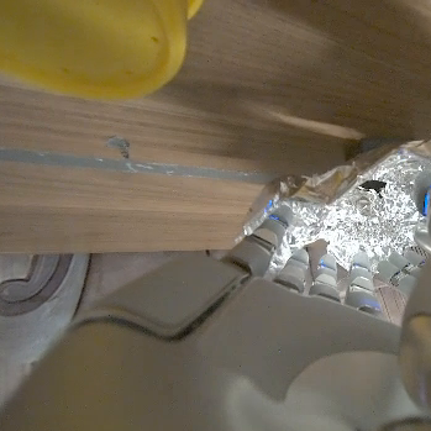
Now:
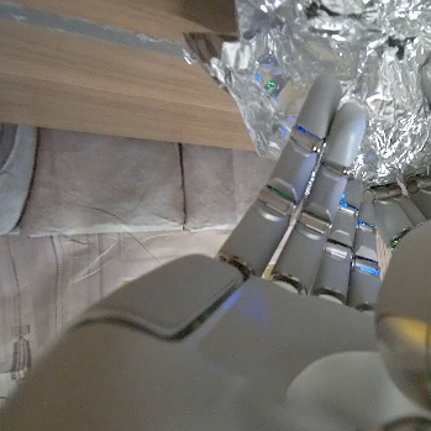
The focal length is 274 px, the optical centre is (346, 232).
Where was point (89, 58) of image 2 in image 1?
[190, 191]
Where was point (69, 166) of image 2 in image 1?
[113, 283]
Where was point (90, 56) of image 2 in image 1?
[193, 189]
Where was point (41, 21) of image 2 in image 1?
[179, 173]
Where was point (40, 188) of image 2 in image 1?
[85, 307]
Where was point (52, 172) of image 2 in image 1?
[97, 291]
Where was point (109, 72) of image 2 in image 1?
[196, 198]
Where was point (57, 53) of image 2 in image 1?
[170, 191]
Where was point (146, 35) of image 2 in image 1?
[241, 172]
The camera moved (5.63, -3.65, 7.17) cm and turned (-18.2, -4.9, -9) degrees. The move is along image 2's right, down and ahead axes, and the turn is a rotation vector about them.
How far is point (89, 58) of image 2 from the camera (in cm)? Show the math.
In image 1: (190, 191)
Lens distortion: small, but non-square pixels can throw off triangulation
Depth ≈ 18.7 cm
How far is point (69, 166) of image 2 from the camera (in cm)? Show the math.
In image 1: (113, 283)
Lens distortion: small, but non-square pixels can throw off triangulation
Depth ≈ 36.6 cm
